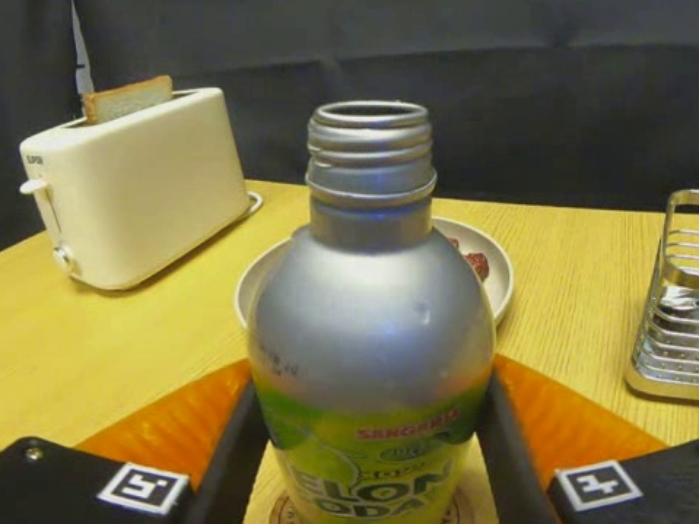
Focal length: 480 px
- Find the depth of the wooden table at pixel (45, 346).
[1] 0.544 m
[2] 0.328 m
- [2] 0.328 m
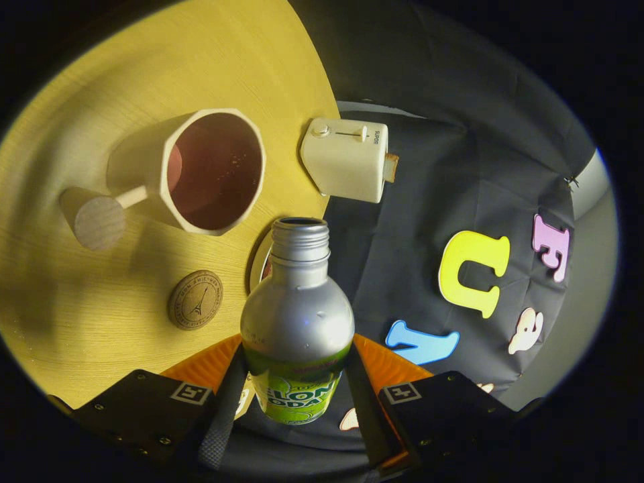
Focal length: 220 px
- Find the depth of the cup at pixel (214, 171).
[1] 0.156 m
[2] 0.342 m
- [1] 0.156 m
